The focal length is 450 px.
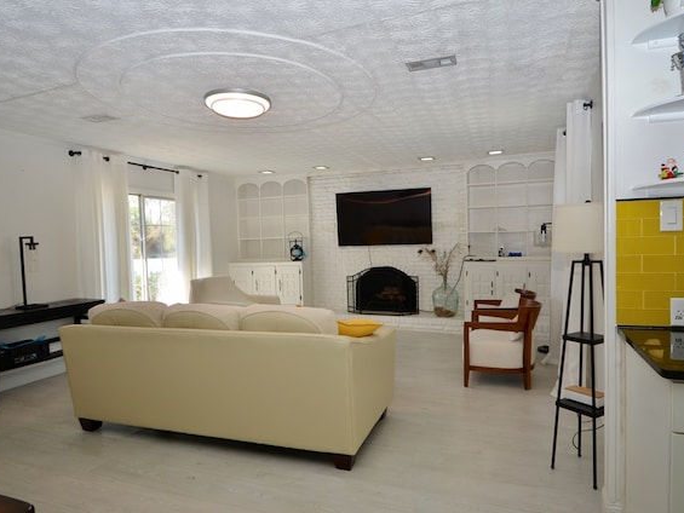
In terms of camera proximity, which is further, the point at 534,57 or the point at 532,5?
the point at 534,57

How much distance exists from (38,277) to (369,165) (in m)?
4.64

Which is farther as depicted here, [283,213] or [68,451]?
[283,213]

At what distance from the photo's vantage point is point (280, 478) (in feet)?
8.68

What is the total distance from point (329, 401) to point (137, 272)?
4542 mm

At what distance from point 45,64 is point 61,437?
103 inches

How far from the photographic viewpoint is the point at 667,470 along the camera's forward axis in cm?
167

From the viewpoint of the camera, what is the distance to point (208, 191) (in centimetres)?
766

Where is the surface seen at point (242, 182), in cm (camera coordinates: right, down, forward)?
(-186, -140, 841)

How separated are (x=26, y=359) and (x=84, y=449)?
1774mm

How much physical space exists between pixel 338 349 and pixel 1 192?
4.12 meters

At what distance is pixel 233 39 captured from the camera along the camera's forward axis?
102 inches

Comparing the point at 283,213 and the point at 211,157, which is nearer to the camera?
the point at 211,157

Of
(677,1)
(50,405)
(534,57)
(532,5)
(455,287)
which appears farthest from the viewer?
(455,287)

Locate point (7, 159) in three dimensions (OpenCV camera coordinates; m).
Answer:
(-3.45, -1.01, 4.59)

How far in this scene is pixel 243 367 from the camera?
280 cm

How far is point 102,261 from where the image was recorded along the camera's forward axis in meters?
5.41

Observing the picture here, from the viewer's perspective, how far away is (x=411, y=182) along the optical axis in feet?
24.2

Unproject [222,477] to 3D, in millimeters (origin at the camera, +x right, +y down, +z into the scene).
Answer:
(-715, 1318, 2671)

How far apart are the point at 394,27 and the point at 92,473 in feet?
10.4

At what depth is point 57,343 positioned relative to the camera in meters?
5.01

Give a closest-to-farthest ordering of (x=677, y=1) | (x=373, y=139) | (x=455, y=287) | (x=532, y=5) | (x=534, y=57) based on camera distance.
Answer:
(x=677, y=1)
(x=532, y=5)
(x=534, y=57)
(x=373, y=139)
(x=455, y=287)

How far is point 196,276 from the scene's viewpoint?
702 cm
